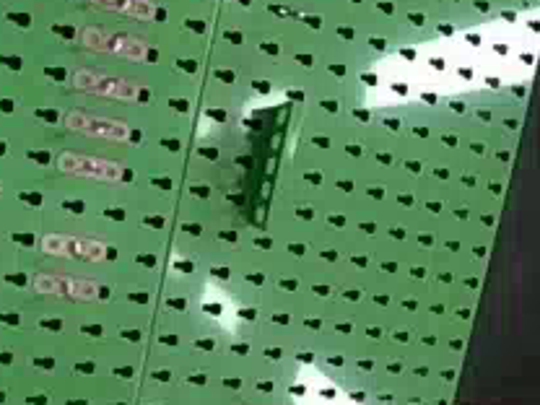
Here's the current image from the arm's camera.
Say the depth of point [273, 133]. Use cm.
69.6 cm
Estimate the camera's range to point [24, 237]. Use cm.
65.9 cm
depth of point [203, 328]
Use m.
0.723 m
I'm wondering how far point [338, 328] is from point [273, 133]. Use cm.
29.7 cm
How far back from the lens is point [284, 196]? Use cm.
67.4 cm
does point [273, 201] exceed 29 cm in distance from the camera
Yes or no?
Yes
